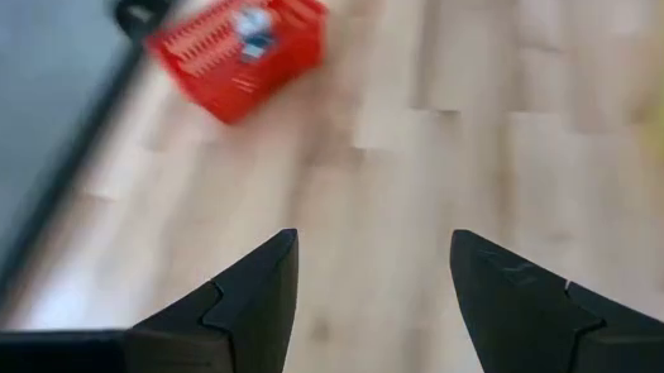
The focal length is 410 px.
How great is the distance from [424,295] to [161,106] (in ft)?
1.152

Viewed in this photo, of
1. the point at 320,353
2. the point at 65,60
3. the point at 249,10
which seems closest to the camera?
the point at 320,353

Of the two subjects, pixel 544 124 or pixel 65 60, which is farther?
pixel 65 60

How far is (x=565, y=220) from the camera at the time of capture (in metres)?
0.308

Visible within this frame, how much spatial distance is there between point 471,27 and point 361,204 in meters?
0.229

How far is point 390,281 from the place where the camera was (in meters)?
0.314

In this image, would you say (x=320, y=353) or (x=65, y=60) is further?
(x=65, y=60)

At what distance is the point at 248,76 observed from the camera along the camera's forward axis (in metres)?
0.378

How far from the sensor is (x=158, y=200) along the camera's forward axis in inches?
15.71

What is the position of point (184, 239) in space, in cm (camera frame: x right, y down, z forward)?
(-13.3, 4.8, 37.1)

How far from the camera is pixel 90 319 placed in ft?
1.151

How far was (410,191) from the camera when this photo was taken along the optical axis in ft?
1.143

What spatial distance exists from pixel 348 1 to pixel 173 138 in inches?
10.14

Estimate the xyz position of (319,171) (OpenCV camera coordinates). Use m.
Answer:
(-0.012, -0.014, 0.378)

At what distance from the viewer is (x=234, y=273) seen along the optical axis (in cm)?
7.8

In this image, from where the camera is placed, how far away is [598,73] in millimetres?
366

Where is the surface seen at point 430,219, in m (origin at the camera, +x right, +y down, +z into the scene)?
(0.080, 0.027, 0.332)

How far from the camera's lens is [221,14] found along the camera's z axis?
41.8 centimetres

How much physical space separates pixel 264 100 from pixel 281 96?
0.023m

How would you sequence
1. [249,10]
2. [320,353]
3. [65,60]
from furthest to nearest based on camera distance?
[65,60]
[249,10]
[320,353]

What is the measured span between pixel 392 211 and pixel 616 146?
19.1cm

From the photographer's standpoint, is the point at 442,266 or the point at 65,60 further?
the point at 65,60

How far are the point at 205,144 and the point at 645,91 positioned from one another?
0.412 metres
